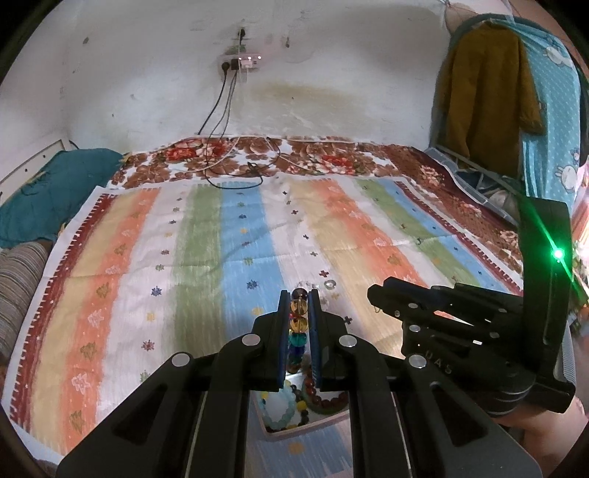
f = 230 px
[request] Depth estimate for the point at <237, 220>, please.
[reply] 56.4 centimeters.
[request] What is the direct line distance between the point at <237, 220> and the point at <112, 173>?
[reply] 66.0 centimeters.
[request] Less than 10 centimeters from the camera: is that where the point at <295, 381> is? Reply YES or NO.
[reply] NO.
